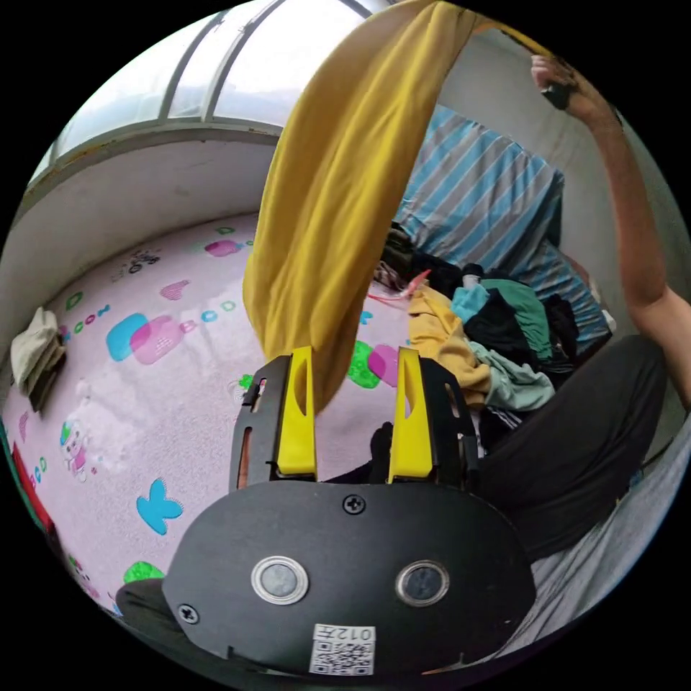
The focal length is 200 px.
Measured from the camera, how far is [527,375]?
0.591 m

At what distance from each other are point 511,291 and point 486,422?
74.4cm

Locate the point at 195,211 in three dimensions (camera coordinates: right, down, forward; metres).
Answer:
(-0.830, -0.749, 0.746)

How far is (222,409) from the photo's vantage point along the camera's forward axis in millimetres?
392

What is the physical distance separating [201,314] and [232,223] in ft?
2.683

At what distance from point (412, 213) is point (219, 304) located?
128.5 centimetres

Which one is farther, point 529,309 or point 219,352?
point 529,309

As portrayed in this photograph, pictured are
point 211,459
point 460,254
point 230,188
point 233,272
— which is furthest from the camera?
point 460,254

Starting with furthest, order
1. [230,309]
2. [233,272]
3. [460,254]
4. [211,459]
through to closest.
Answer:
[460,254] → [233,272] → [230,309] → [211,459]

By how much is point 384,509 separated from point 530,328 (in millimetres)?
1198

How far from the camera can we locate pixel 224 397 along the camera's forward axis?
410 mm

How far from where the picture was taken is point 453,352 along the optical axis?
644 mm

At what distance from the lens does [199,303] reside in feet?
1.766

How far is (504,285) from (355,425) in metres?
1.096

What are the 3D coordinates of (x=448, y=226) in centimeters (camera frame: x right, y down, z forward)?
(63.8, -79.8, 107.4)

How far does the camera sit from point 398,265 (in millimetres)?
1008

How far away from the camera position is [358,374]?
1.922 feet

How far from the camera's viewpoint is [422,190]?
3.395 ft

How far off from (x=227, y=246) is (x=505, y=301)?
4.406 feet

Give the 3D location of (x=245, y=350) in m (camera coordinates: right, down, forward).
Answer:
(-0.280, 0.002, 0.505)

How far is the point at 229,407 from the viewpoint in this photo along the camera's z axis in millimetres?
400

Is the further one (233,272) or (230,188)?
(230,188)

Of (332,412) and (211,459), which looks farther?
(332,412)
